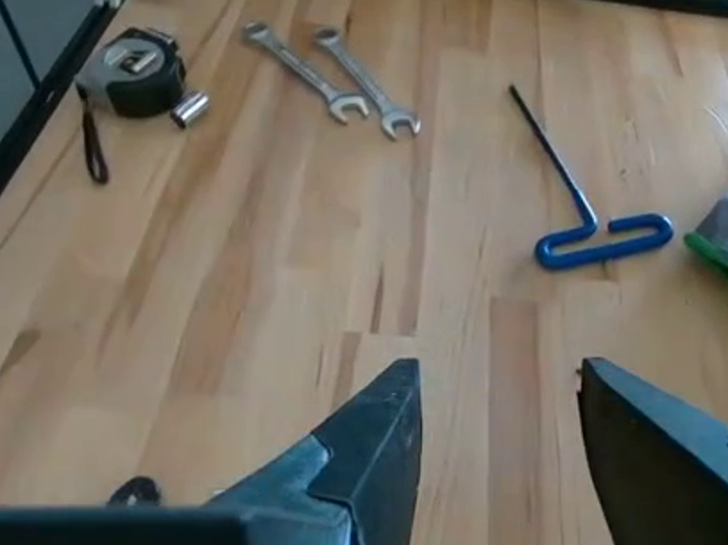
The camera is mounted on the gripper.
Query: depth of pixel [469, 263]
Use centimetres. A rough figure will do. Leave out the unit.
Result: 37
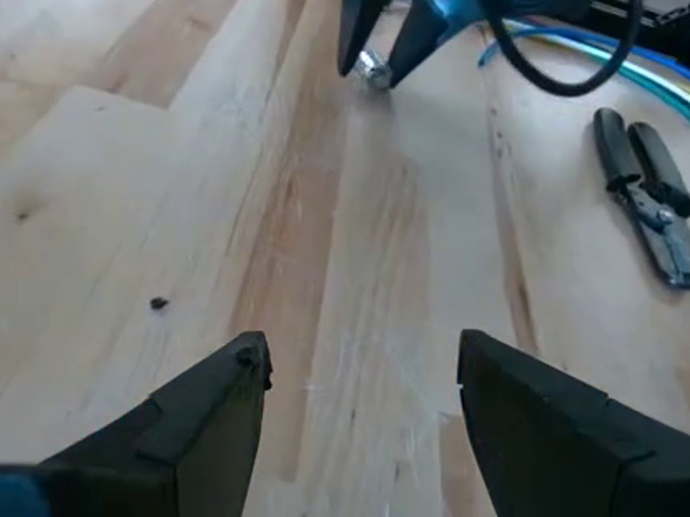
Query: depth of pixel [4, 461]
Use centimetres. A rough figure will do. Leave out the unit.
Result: 13
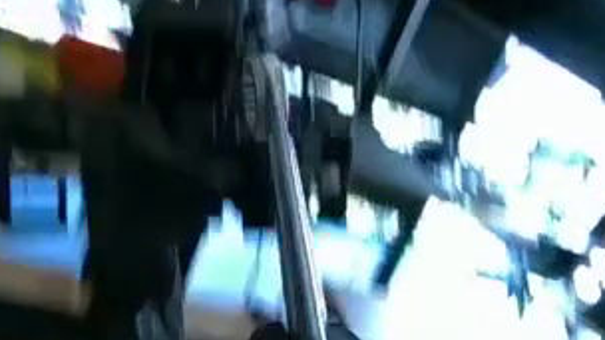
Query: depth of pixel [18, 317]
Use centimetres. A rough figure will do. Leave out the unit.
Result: 61
